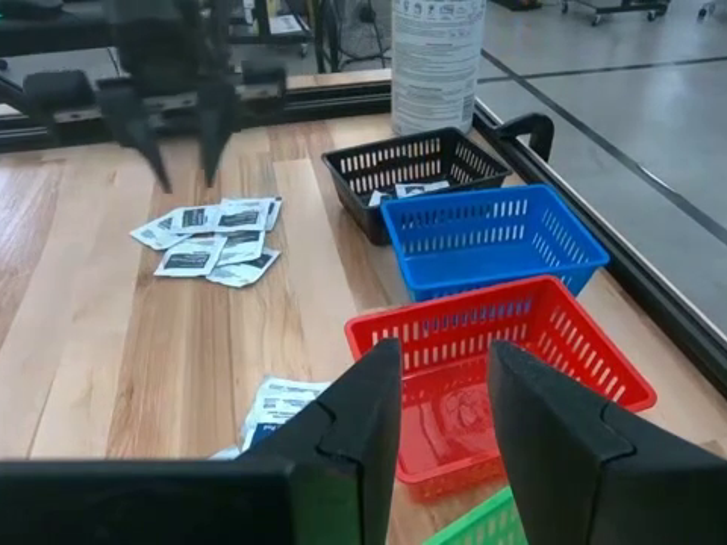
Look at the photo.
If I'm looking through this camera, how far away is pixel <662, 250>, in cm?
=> approx. 170.3 cm
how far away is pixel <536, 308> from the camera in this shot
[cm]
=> approx. 34.0 cm
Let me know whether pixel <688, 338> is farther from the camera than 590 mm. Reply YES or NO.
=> NO
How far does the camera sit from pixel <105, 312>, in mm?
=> approx. 404 mm
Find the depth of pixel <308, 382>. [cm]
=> approx. 34.4 cm
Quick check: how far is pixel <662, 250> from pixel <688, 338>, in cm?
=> approx. 161.2 cm
